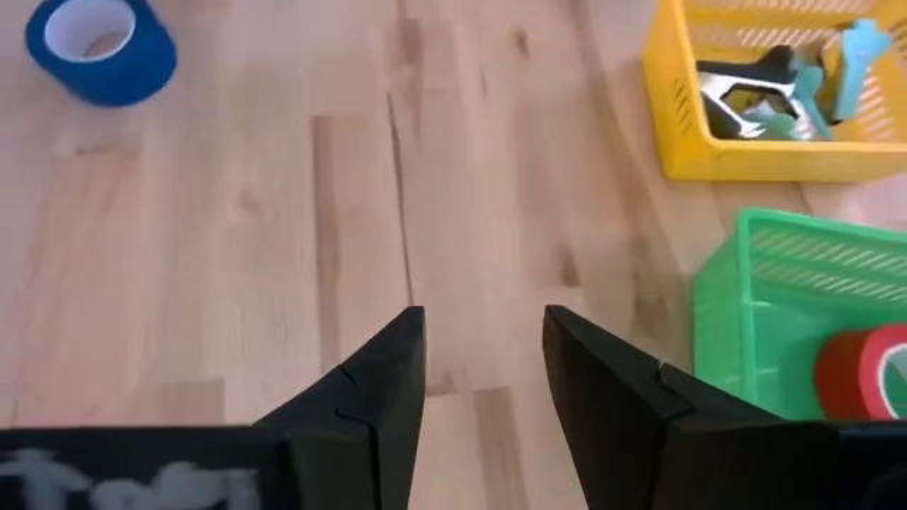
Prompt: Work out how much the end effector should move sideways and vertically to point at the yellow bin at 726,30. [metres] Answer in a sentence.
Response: The move is 0.15 meters to the right and 0.08 meters up.

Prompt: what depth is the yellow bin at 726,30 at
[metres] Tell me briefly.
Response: Depth: 0.27 meters.

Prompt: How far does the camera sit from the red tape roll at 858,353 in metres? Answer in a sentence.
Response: It's 0.20 meters away.

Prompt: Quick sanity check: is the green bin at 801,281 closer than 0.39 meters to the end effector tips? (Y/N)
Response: Y.

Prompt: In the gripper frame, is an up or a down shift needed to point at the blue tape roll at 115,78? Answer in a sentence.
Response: To aim directly at the blue tape roll at 115,78, the end effector must shift, in its own frame, up.

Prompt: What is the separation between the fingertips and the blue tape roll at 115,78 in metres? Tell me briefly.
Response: 0.25 meters, roughly.

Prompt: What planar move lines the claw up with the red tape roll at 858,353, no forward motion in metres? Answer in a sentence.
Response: Move 0.17 meters to the right and 0.06 meters down to align with the red tape roll at 858,353.

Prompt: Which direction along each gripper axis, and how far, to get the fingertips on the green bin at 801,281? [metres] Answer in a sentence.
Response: Using the gripper's own axes, the move from the fingertips to the green bin at 801,281 is 0.15 meters to the right, 0.03 meters down and 0.10 meters forward.

